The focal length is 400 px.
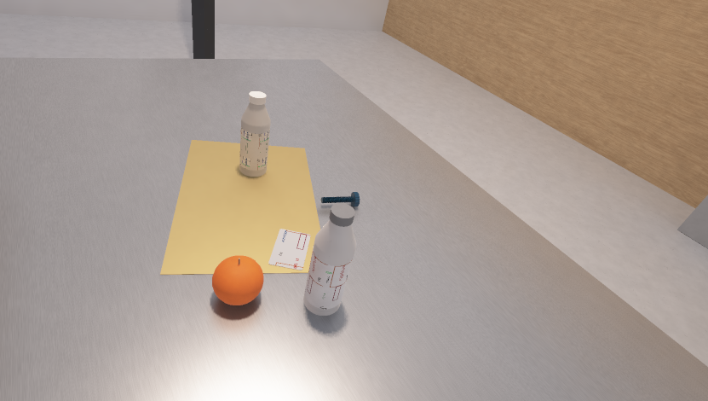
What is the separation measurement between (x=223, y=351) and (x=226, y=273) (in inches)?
3.73

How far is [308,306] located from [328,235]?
0.133 meters

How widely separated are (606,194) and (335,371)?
259.4cm

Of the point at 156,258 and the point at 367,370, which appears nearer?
the point at 367,370

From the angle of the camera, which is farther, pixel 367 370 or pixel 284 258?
pixel 284 258

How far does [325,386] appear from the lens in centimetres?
48.7

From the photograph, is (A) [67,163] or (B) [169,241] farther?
(A) [67,163]

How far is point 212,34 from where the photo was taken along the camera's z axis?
7.711 ft

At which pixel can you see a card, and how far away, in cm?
(290, 249), 65.7 cm

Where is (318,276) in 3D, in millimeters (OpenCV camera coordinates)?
(-48, 99, 526)

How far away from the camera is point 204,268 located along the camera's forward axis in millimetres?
592

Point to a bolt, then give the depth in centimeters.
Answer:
(342, 199), 76.8 centimeters

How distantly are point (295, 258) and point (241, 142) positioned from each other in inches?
10.51

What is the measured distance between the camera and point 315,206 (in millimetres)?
761

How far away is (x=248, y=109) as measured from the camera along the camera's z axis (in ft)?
2.393

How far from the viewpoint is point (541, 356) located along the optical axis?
58.9 centimetres

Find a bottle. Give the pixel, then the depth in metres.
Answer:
(255, 136), 0.745 metres

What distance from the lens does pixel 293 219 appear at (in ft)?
2.358

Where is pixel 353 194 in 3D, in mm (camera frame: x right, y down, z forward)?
(-3, -10, 781)

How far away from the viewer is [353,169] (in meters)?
0.898
